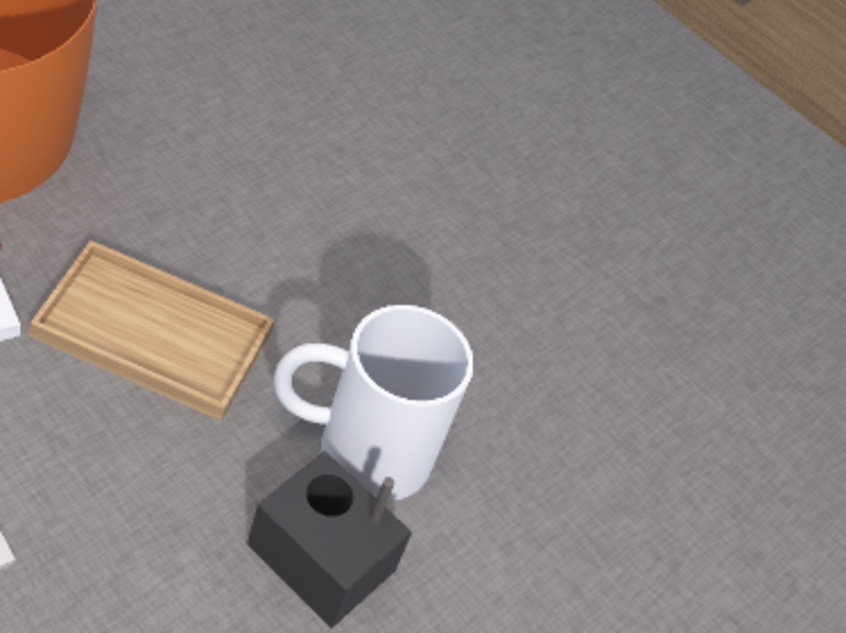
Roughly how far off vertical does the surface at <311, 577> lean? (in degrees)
0°.

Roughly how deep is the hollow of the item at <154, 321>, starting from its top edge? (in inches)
0.4 inches.

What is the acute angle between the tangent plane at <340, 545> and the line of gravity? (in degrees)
90°.

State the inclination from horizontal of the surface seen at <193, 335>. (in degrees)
0°.

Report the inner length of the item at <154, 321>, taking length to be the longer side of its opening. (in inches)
4.8 inches.

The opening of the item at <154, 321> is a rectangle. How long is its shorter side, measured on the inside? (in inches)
2.7 inches.

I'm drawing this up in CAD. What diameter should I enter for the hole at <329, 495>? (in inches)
1.0 inches.

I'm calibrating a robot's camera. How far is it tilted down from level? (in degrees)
49°.

